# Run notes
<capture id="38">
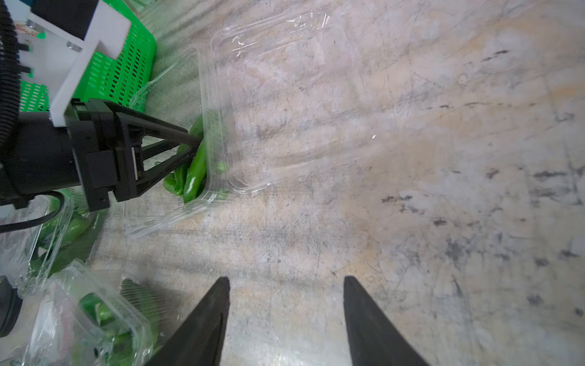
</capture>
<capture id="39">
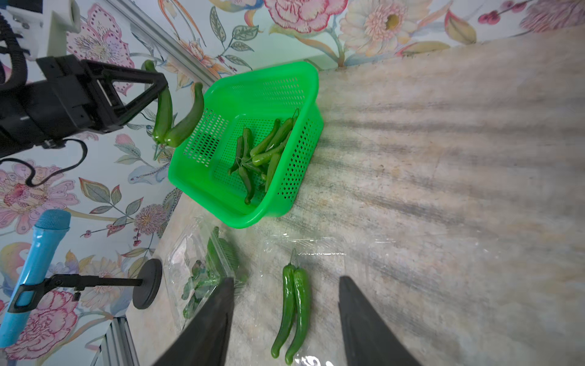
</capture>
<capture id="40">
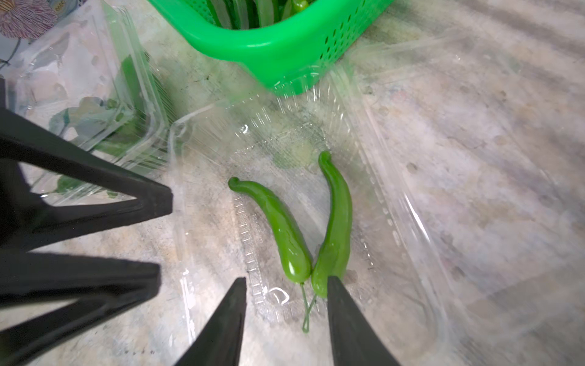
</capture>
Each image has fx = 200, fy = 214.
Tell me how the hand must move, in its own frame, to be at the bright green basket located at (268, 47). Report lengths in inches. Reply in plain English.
Along the gripper's own axes, the bright green basket located at (268, 47) is offset from the fingertips by 0.4 in to the left, 3.7 in up and 2.2 in forward.
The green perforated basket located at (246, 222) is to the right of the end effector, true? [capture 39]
no
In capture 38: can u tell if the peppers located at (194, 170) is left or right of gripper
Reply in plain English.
To bring the tool in line with the peppers located at (194, 170), nudge it left.
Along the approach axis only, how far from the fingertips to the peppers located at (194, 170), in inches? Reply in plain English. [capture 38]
Depth-wise, along the approach, the peppers located at (194, 170) lie in front of the fingers by 5.3 in.
